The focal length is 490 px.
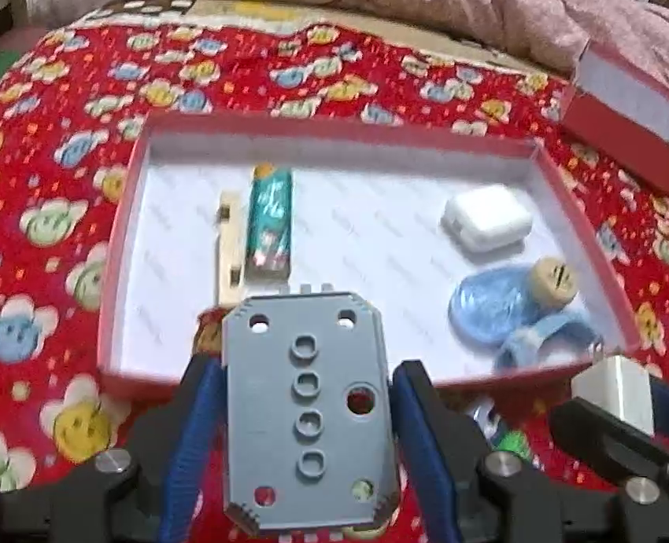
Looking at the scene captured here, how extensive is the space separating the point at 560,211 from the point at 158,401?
0.925ft

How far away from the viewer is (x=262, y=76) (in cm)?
40.7

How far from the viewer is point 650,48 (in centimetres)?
66.1

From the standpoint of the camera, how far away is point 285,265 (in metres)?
0.24

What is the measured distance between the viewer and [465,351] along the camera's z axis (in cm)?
24.5

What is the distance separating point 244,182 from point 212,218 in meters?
0.04

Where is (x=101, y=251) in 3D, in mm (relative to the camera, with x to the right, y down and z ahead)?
(-120, -9, 229)

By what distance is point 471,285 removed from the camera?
0.26 m

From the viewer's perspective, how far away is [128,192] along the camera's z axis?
0.23 metres

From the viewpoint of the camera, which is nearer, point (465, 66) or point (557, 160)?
point (557, 160)

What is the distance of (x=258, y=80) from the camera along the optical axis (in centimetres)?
40.2

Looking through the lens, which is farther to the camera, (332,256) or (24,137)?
(24,137)

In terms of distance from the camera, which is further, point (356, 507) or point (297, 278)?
point (297, 278)

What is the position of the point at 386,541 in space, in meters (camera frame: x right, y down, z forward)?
(0.023, 0.115, 0.181)

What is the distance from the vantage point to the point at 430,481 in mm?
84

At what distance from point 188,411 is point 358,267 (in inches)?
7.02

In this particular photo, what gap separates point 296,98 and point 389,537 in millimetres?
340
